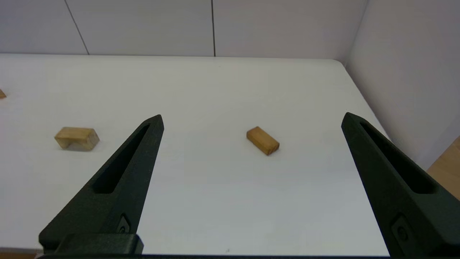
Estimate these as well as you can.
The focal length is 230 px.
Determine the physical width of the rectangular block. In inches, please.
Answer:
1.3 inches
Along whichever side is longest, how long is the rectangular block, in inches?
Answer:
2.4 inches
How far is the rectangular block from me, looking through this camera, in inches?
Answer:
16.1 inches
